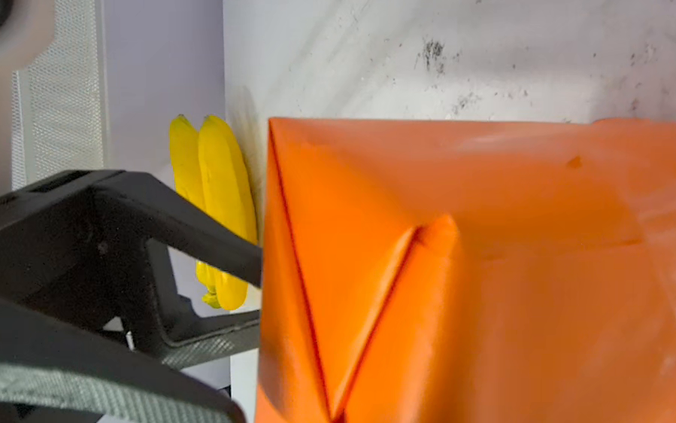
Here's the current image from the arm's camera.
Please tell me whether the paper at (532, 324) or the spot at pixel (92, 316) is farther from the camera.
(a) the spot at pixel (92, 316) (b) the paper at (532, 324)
a
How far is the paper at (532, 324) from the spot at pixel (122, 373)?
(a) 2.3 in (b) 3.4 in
b
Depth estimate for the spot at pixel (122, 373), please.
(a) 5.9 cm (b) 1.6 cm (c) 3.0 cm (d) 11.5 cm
d
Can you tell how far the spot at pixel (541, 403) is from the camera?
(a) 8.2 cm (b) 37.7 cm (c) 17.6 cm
a
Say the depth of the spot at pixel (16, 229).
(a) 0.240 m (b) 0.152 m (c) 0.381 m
b
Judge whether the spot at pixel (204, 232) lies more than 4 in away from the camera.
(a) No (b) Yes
b
